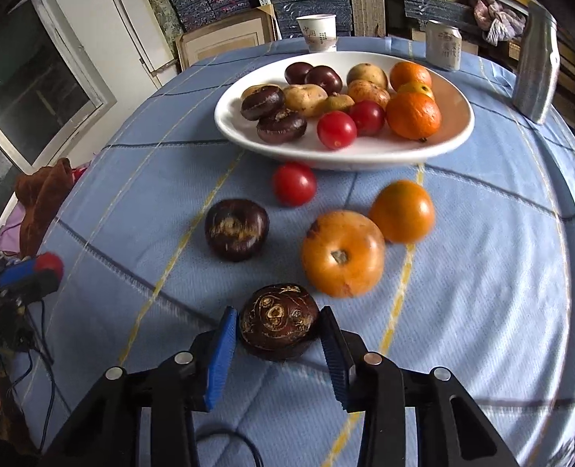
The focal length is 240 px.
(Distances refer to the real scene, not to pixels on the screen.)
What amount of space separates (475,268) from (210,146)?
0.264m

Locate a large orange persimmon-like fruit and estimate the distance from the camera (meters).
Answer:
(343,254), 0.110 meters

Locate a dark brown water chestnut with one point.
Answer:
(278,322)

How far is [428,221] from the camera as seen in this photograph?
4.49 inches

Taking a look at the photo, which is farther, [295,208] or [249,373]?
[295,208]

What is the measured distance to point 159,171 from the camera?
0.243 m

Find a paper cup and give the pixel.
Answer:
[317,33]

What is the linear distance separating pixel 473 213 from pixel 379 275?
0.331 ft

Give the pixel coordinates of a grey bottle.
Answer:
(535, 64)

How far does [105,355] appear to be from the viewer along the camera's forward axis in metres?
0.136

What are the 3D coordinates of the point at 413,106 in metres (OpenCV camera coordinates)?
(0.093, -0.096, 0.143)

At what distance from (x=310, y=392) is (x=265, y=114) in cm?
19.9

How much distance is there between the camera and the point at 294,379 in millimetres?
110

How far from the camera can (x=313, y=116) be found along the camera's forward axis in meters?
0.201

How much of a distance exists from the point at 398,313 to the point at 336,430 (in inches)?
2.82

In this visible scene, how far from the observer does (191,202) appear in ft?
0.654

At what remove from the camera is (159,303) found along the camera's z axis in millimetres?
153

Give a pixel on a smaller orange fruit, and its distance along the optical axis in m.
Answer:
(402, 211), 0.116 m

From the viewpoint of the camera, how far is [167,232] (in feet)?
0.615

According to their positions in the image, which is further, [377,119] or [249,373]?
[377,119]

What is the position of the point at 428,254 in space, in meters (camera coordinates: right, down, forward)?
(0.088, 0.012, 0.132)

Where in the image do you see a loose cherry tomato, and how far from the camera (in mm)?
(294, 184), 152 mm

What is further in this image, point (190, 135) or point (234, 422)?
point (190, 135)
